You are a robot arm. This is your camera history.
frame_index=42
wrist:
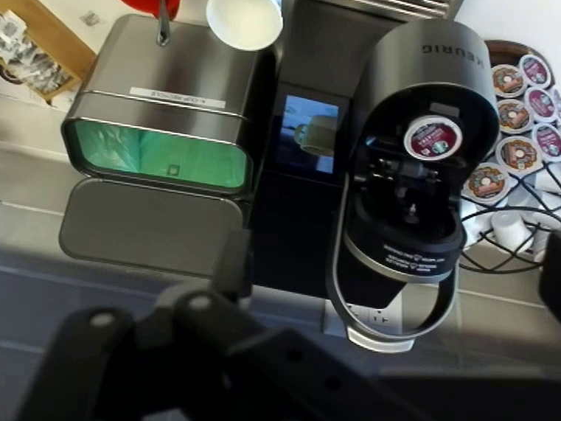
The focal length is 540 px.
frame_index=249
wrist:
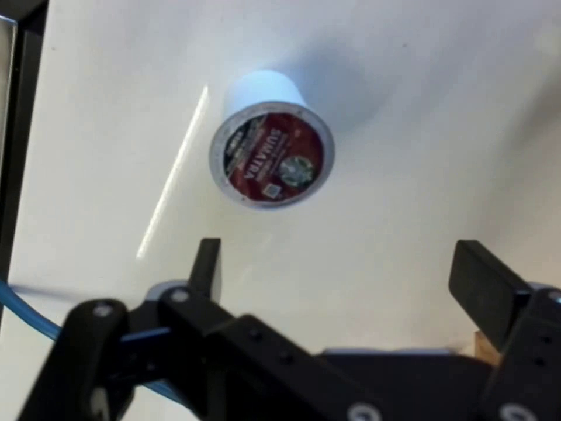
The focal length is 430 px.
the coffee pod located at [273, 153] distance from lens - 16.7 cm.
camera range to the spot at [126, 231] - 24.2 cm.
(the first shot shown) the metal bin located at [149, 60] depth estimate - 70.8 cm.
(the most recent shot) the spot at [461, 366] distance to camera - 9.5 cm.
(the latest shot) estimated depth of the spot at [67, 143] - 20.2 cm.
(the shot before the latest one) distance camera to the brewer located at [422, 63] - 44.9 cm.
